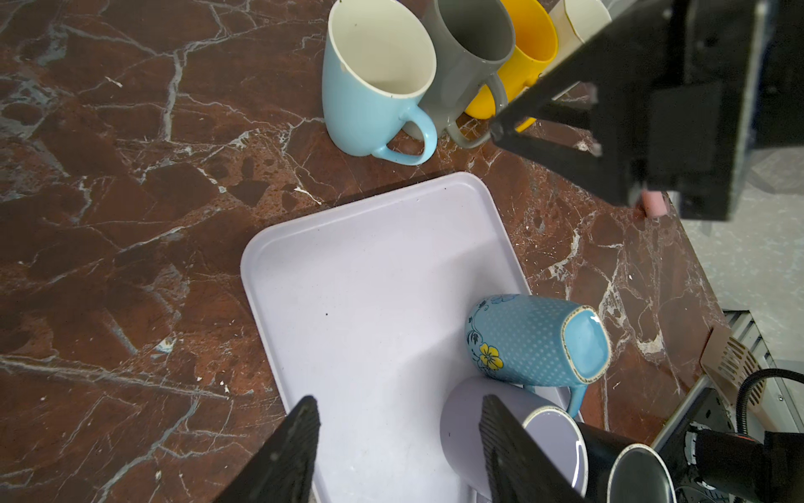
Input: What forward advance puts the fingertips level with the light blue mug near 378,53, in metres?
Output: 0.240 metres
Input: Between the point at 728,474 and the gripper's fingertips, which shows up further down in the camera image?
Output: the point at 728,474
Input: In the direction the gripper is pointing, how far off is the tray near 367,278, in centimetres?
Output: 16.9 centimetres
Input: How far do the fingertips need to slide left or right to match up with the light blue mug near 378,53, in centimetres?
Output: left by 1.6 centimetres
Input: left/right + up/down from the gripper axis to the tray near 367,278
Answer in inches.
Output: left by 1.1 inches; down by 2.2 inches
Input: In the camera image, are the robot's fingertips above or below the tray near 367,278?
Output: below
